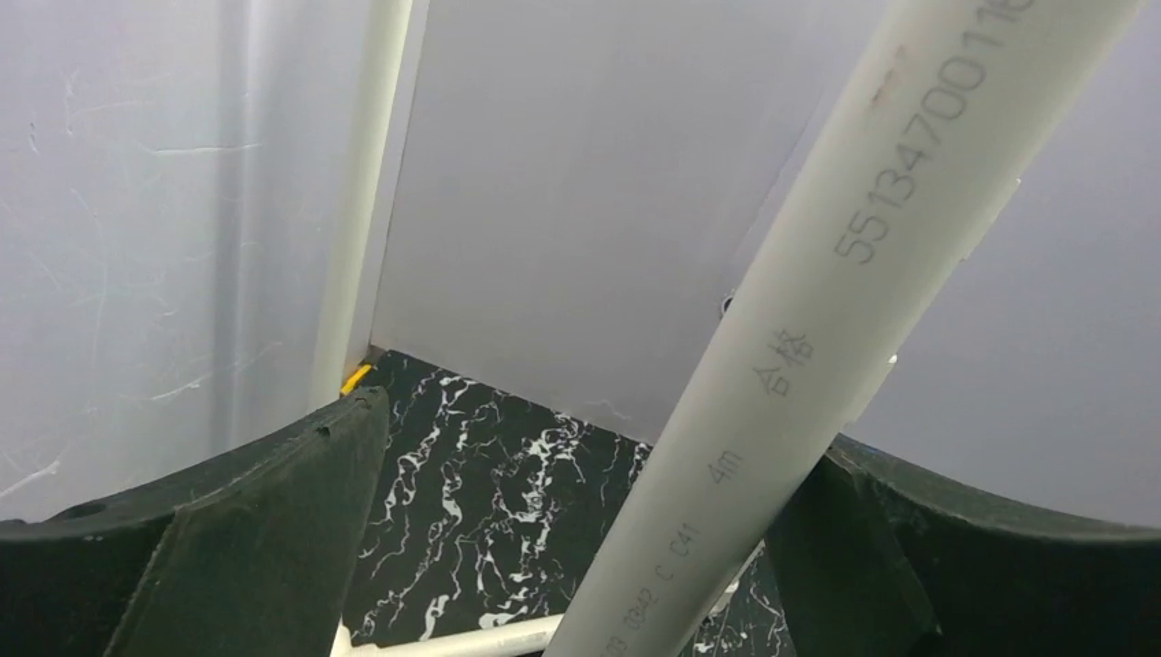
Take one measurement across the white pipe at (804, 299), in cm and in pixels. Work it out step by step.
Physical size ≈ 2.5 cm
Opposite edges: (752, 264), (889, 358)
Size in the image = √((889 - 752)² + (358 - 264)²) = 166 px
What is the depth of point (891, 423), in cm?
75.8
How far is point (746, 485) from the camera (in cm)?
9.9
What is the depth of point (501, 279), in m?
0.76
